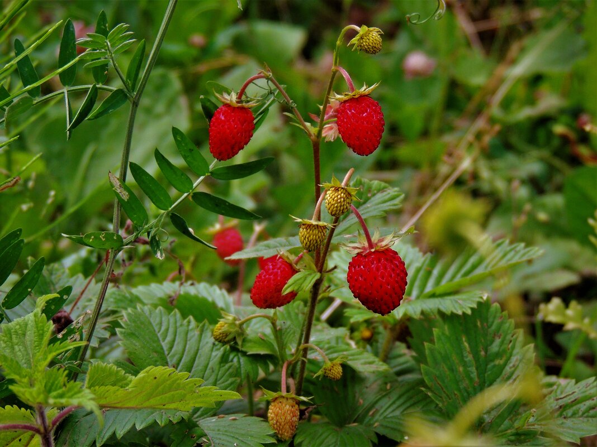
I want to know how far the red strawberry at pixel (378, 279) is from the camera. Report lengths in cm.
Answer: about 20.1 centimetres
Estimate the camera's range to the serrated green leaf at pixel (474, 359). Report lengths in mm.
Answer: about 235 millimetres
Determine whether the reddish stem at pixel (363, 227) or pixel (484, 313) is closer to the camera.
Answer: the reddish stem at pixel (363, 227)
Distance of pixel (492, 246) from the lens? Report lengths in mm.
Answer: about 262 millimetres
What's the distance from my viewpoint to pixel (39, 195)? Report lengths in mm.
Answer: about 344 millimetres
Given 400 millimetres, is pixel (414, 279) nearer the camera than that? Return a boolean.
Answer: true
